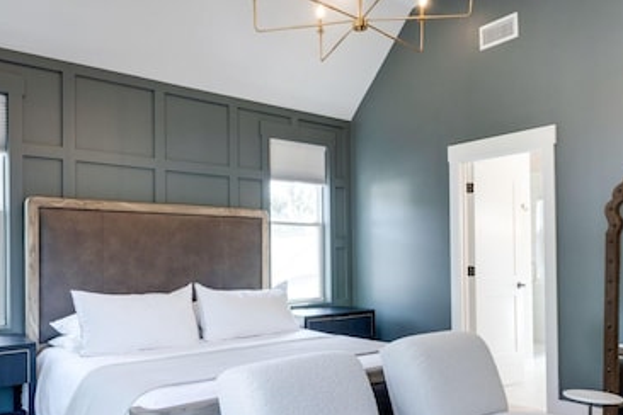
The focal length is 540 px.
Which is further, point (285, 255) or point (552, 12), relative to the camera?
point (285, 255)

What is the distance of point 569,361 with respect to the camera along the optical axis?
12.9ft

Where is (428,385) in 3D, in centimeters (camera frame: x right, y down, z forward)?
(55, 85, 247)

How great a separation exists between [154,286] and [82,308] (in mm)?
862

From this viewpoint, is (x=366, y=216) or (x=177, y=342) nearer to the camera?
(x=177, y=342)

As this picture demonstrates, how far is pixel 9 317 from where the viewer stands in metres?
3.83

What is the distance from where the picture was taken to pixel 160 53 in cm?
454

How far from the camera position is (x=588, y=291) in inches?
152

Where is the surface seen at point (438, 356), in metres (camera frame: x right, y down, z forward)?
(0.63, 0.74, 2.59)

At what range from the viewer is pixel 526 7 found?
436cm

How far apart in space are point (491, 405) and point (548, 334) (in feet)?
5.35

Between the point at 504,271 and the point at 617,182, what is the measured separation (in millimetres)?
1706

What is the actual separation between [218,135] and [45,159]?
1517 mm

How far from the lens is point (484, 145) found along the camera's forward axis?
4600mm

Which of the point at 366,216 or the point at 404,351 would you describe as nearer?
the point at 404,351

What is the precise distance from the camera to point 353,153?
19.6ft

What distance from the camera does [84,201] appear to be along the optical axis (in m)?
4.10

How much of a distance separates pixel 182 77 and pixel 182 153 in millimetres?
654

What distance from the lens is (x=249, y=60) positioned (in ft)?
16.2

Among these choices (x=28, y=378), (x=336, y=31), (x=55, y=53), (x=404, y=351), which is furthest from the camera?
(x=336, y=31)

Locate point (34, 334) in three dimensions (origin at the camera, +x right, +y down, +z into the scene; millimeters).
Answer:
(-1939, 897, 3743)

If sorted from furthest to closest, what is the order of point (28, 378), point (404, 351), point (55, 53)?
point (55, 53) > point (28, 378) > point (404, 351)

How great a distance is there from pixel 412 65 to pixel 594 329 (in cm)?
290
